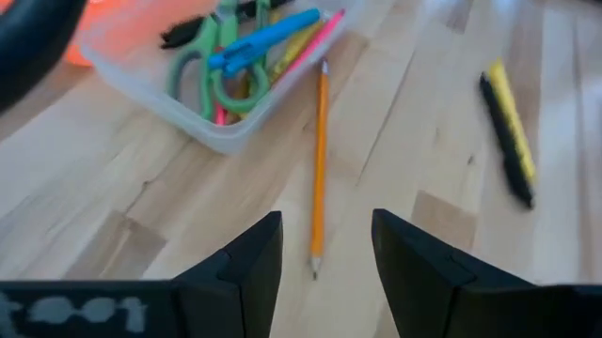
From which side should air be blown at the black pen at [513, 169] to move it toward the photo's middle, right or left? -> right
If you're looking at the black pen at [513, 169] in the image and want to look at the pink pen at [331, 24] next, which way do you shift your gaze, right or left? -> left
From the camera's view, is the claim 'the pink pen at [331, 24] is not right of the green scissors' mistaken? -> yes
